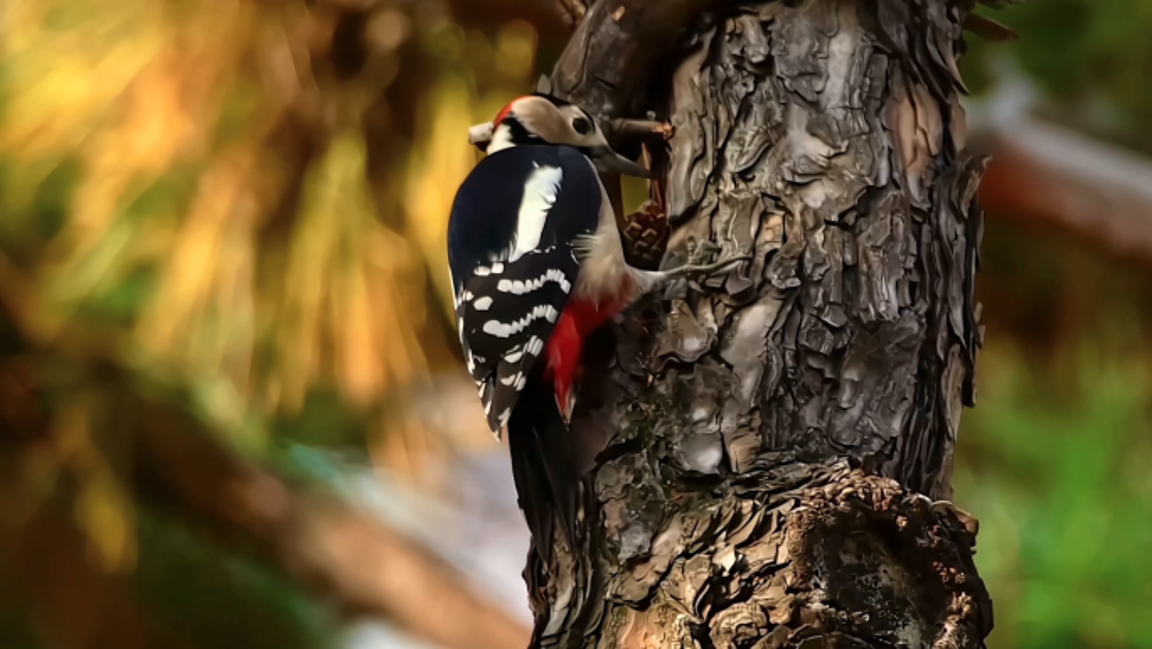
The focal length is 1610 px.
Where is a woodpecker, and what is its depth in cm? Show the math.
Location: (539, 287)
Edges: (546, 95), (546, 560)
Apparent size = 560 - 95 = 465 px
Real size ≈ 21.0 cm
Depth = focal length * real size / apparent size = 1610 * 21.0 / 465 = 72.7 cm
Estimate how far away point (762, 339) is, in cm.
68.1
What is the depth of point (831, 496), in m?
0.621
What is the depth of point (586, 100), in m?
0.765
